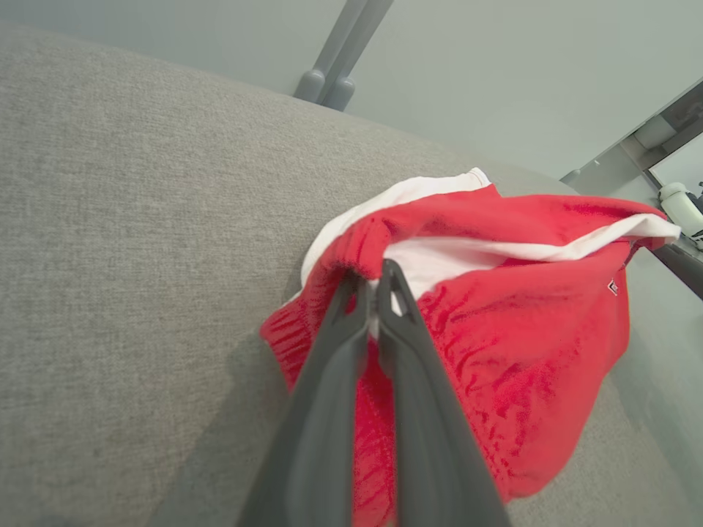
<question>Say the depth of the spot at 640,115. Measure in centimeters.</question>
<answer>Maybe 96.9 centimeters.</answer>
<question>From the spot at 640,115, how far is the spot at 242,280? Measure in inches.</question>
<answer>My estimate is 50.1 inches.</answer>
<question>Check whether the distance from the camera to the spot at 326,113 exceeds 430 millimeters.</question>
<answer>No</answer>
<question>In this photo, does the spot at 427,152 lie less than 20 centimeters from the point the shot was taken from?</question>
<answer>No</answer>
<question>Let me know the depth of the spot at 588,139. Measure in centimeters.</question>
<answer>101.5 centimeters, roughly.</answer>
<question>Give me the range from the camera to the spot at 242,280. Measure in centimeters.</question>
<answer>Approximately 16.6 centimeters.</answer>
